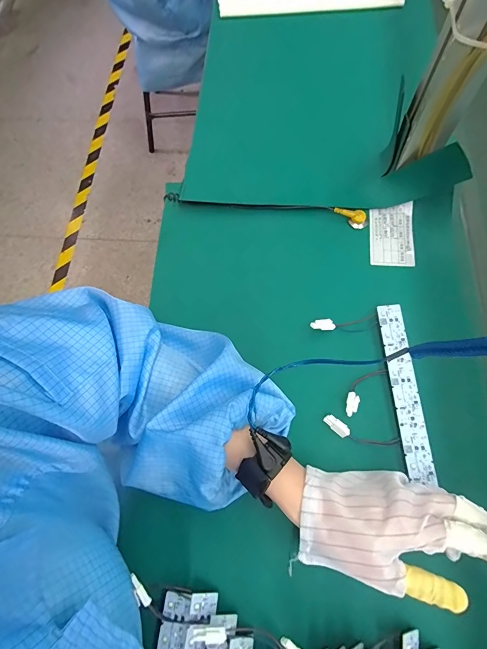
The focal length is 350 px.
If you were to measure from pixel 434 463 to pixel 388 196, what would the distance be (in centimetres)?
30.9

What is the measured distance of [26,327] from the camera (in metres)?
0.26

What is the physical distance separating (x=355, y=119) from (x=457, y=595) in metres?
0.54

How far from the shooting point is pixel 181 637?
0.956 feet

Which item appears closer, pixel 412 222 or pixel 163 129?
pixel 412 222

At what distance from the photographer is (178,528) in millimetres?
327

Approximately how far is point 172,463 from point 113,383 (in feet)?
0.28

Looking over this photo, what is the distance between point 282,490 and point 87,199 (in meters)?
1.50

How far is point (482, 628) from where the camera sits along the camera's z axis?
0.28m

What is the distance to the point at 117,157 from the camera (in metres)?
1.52

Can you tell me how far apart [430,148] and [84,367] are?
0.41 metres

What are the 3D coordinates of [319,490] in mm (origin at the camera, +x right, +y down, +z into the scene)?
(63, 138, 290)

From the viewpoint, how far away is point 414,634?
0.917ft

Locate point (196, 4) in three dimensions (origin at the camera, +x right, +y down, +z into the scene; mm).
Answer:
(-144, -977, 1062)

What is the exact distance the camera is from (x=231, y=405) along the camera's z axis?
29.2 cm

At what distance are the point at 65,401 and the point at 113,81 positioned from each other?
2121 mm

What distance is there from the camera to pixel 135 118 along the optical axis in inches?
61.68

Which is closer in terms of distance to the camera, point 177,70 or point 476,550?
point 476,550

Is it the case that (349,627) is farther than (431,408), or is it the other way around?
(431,408)

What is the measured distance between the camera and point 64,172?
153.8 cm

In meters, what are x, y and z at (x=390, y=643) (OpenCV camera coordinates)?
(0.119, 0.258, 0.281)

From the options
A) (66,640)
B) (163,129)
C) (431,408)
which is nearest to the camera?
(66,640)

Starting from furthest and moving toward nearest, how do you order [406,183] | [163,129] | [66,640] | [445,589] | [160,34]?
[163,129]
[160,34]
[406,183]
[445,589]
[66,640]
